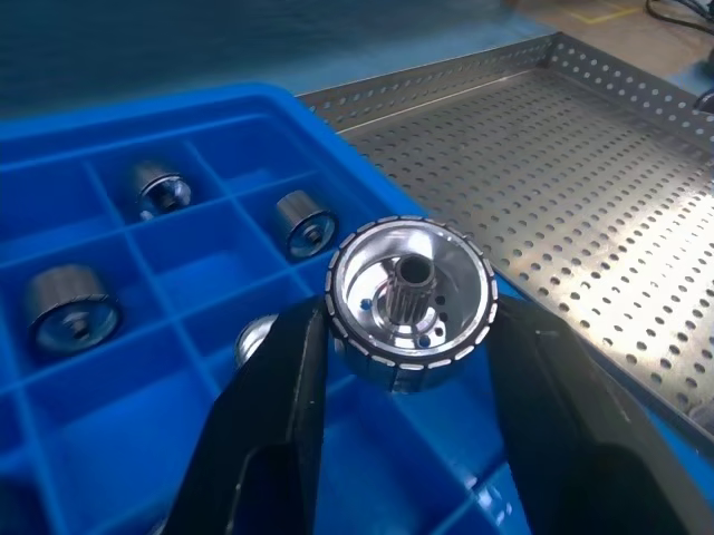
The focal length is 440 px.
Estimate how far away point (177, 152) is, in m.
0.223
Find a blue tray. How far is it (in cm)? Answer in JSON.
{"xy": [100, 426], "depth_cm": 15.6}
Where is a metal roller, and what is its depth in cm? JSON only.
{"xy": [413, 294], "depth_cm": 8.9}
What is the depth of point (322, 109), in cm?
31.6
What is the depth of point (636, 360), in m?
0.243
